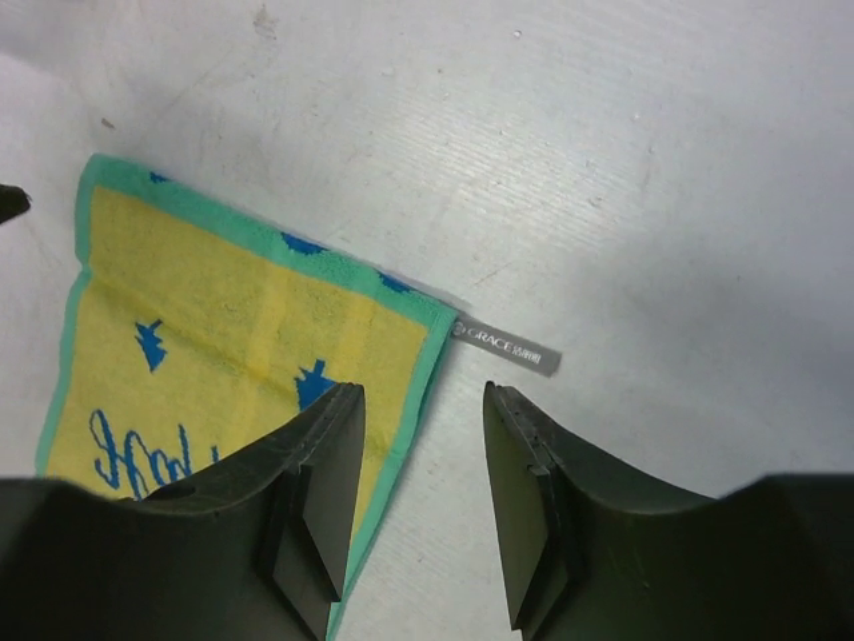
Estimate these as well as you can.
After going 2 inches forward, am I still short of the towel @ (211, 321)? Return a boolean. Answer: true
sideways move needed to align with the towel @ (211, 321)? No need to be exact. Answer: 5 inches left
